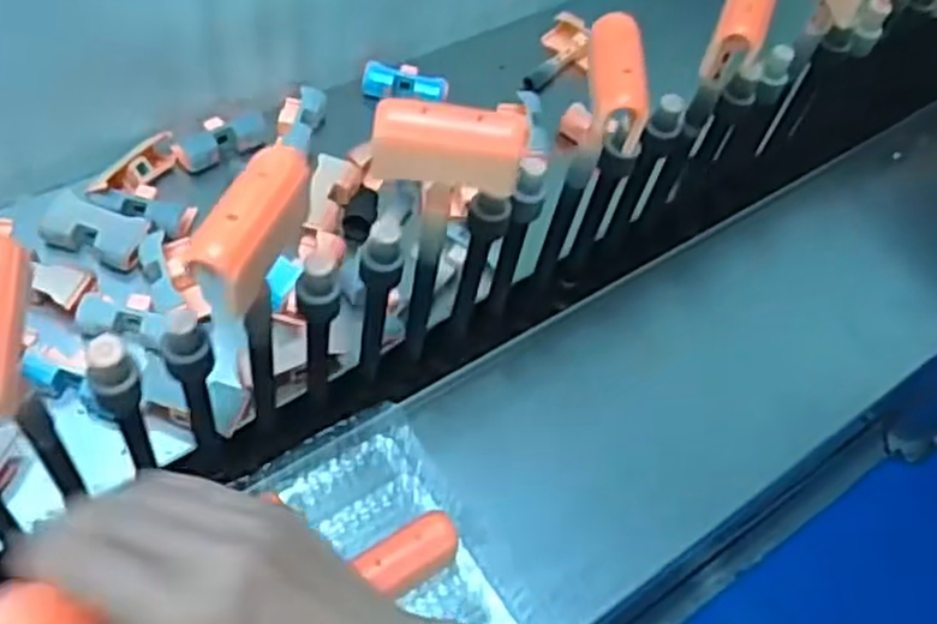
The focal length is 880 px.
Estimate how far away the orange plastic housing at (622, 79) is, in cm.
48.6
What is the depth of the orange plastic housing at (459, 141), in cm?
44.9
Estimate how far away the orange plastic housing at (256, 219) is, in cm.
40.1
